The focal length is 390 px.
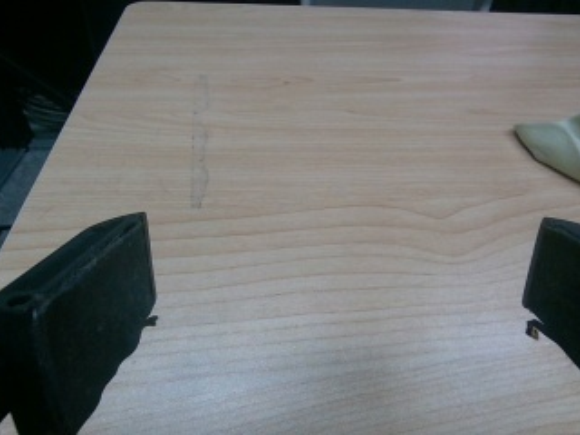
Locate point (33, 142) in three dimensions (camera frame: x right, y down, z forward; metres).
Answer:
(-0.795, -0.233, 1.239)

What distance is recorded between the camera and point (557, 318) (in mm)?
81

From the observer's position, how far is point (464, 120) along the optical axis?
274 mm

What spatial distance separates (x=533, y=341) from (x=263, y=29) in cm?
36.2

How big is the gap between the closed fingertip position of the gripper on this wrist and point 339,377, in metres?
0.053

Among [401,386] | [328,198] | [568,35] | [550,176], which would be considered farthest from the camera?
[568,35]

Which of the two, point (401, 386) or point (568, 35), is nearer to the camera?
point (401, 386)

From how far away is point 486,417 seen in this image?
0.414ft

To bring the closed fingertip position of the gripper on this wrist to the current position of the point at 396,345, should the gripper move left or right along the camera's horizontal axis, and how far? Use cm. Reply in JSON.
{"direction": "right", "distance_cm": 2.6}

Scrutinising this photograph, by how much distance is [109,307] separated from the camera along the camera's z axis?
0.242 feet

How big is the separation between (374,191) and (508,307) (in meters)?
0.086

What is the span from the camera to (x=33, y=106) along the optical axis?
1.273 m

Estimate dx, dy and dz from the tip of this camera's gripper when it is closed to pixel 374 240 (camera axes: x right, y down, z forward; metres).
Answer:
(0.026, 0.003, 0.071)

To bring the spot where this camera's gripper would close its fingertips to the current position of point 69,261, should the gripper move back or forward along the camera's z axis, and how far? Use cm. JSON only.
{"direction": "back", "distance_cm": 4.5}

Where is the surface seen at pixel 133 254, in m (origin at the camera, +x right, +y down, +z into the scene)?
(-0.032, 0.008, 0.082)

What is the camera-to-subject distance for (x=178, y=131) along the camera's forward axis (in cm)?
24.5

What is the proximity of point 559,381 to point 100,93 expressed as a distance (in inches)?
11.96

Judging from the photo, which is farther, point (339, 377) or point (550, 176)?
point (550, 176)

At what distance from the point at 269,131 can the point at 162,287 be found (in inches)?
5.06

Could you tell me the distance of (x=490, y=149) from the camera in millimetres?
248

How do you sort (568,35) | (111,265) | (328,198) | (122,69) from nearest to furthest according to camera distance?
(111,265) < (328,198) < (122,69) < (568,35)

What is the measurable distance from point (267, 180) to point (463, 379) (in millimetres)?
132

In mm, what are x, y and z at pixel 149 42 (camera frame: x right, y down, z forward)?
(-124, -155, 351)

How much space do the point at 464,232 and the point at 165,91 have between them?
222 millimetres

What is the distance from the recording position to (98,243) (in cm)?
7.5

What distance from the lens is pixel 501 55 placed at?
1.240ft
